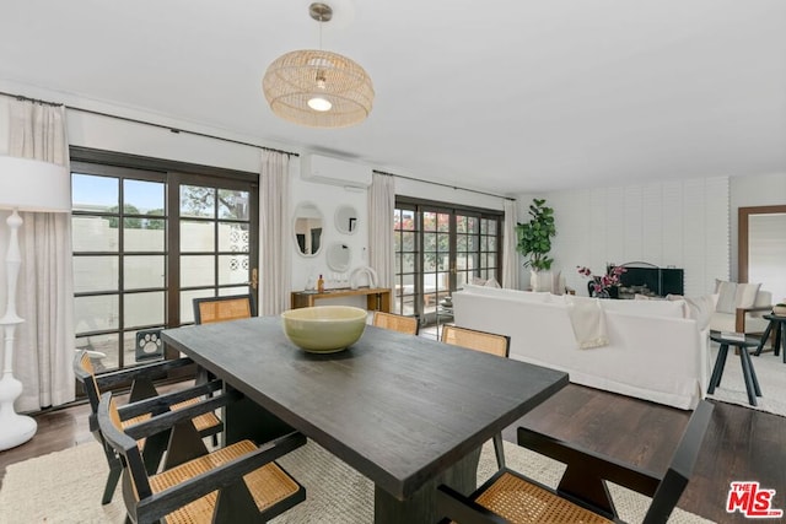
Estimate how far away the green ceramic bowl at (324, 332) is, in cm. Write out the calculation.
Edges: (282, 322), (367, 322)
Real size ≈ 36.4 cm
Size in pixels = 367 − 282 = 85 px
Focal length ≈ 380 px
Distance = focal length × real size / size in pixels = 380 × 36.4 / 85 = 162.7 cm
